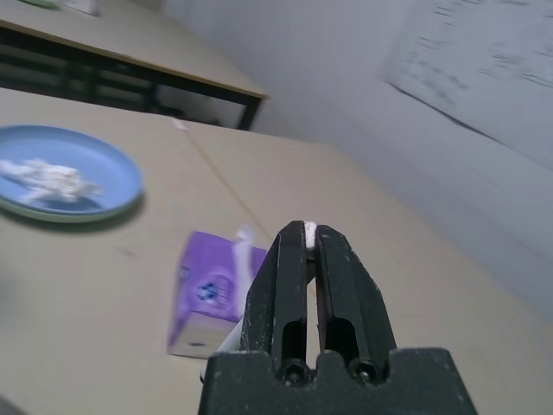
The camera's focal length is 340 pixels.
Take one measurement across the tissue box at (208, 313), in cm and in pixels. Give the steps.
True size ≈ 12.9 cm
Opposite edges: (202, 357), (220, 236)
Apparent size = √((220 − 202)² + (357 − 236)²) = 122 px
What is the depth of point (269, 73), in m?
2.137
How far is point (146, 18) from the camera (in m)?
1.840
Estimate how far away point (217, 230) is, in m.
0.524
